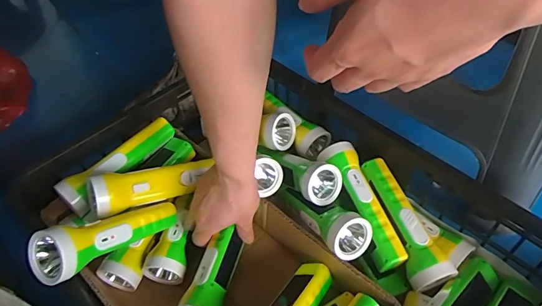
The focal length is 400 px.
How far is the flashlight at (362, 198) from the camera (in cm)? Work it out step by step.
Edge pixels: (330, 145), (397, 266)
Real size ~ 17.7 cm
Apparent size = sqrt((397 - 330)**2 + (266 - 145)**2) = 138 px
Distance = focal length * real size / apparent size = 400 * 17.7 / 138 = 51.3 cm
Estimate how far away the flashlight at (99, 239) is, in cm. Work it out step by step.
Edge pixels: (32, 272), (170, 202)
Real size ~ 17.1 cm
Apparent size = sqrt((170 - 32)**2 + (272 - 202)**2) = 155 px
Distance = focal length * real size / apparent size = 400 * 17.1 / 155 = 44.1 cm
